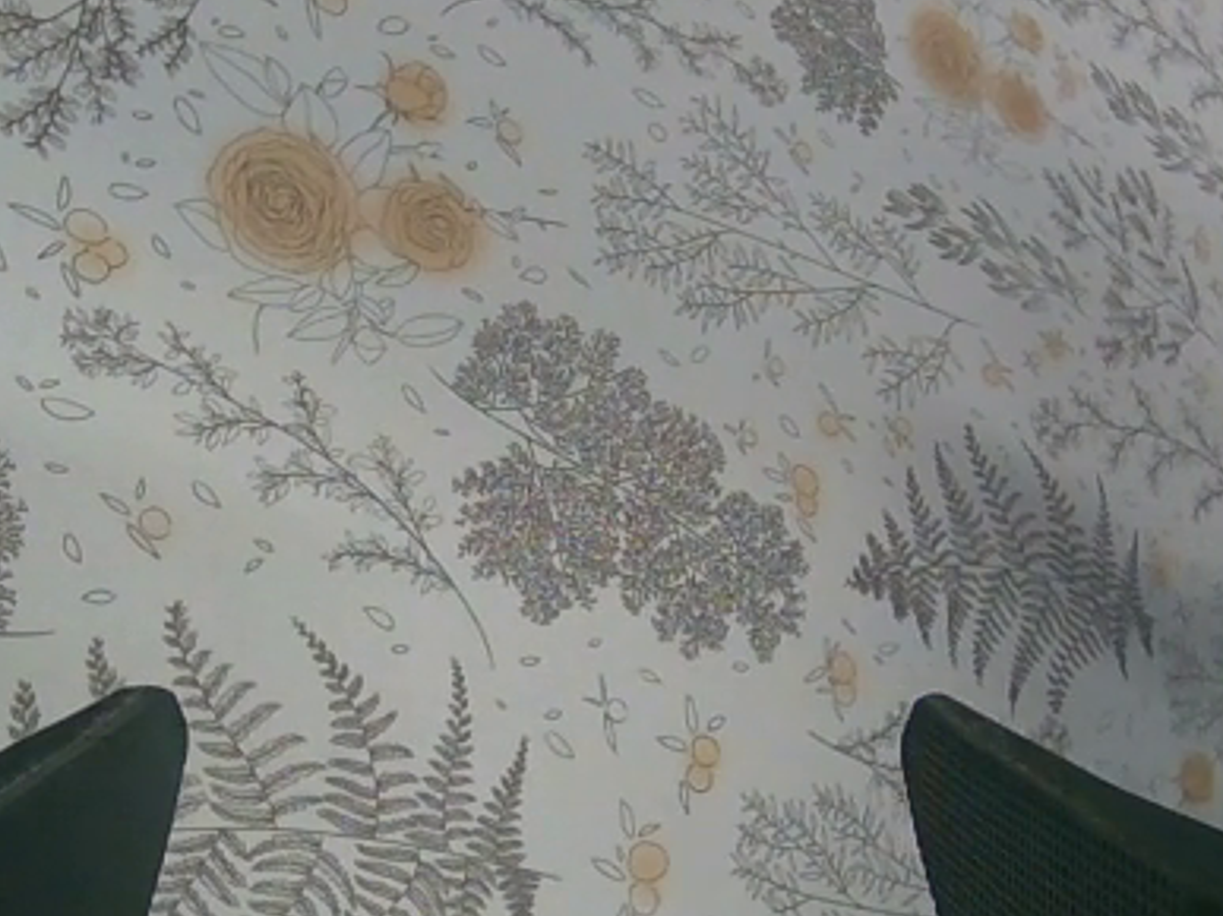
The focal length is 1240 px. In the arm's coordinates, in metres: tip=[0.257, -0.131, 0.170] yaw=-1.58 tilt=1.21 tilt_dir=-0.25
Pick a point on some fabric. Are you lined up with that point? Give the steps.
Fabric: pixel (564, 307)
Going straight down, the gripper lands at: (167, 803)
Gap right in the image ≈ 0.099 m
Gap up in the image ≈ 0.145 m
Image right, in the arm's axes = (cos(yaw), sin(yaw)) = (cos(-1.58), sin(-1.58)) = (-0.009, -1.000)
Image up, in the arm's axes = (-sin(yaw), cos(yaw)) = (1.000, -0.009)
Move = gap right * image right + gap up * image up = 0.099 * (-0.009, -1.000) + 0.145 * (1.000, -0.009) = (0.144, -0.100) m
Target = tip + move = (0.257, -0.131) + (0.144, -0.100) = (0.401, -0.231) m
Distance to move = sqrt(0.144^2 + (-0.100)^2) = 0.175 m
Lined up (within 0.02 m)? 0.175 >= 0.02, so no
